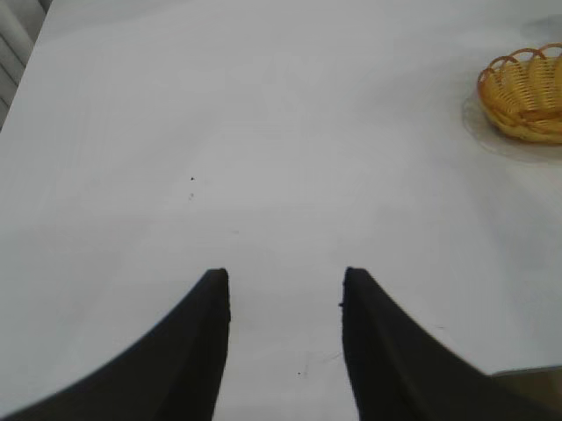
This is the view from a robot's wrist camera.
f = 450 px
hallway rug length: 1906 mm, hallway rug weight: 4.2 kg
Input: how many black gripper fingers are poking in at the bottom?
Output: there are two.
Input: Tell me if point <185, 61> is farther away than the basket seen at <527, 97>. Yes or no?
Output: Yes.
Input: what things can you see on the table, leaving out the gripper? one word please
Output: basket
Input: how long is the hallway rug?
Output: 1906 mm
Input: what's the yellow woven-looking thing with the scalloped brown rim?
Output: it's a basket.
